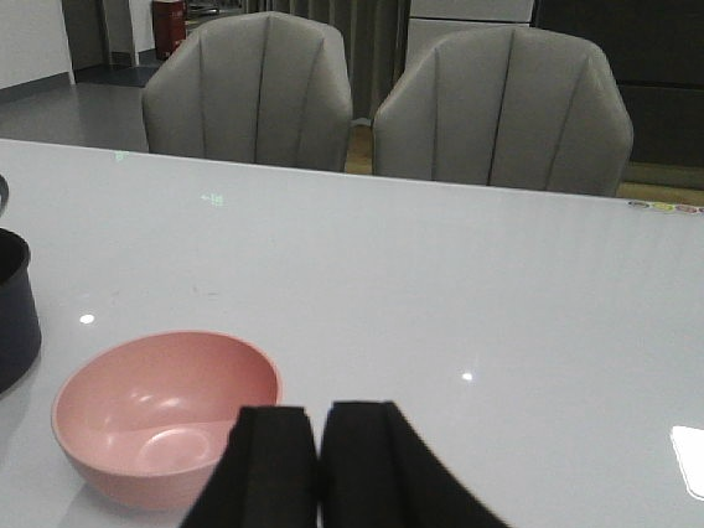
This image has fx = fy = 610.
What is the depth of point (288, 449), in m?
0.095
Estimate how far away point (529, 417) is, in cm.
43.7
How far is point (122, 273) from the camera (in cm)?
61.9
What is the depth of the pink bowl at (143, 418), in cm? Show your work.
True span ≈ 13.0 cm
Opposite edges: (91, 485), (221, 335)
Apparent span = √((221 − 91)² + (485 − 335)²) = 198 px
Depth = focal length × true span ÷ apparent span = 610 × 13.0 ÷ 198 = 40.1 cm
